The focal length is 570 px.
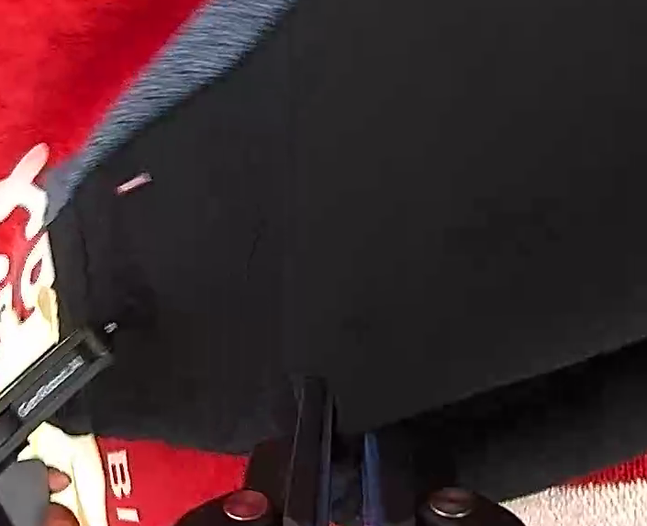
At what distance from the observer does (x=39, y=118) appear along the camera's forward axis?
0.336 m

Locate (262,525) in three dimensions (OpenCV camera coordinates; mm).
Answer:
(-9, 39, 77)

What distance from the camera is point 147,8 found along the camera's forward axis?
26.4 cm

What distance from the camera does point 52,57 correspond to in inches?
11.02

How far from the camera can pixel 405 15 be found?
15.2 centimetres

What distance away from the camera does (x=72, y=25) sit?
0.854 feet

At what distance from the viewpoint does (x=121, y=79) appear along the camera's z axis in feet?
1.024

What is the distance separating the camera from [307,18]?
0.592ft

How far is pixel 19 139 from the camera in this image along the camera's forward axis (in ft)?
1.160

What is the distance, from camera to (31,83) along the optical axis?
300 millimetres

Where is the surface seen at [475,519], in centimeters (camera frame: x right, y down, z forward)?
(2.2, 3.7, 7.4)
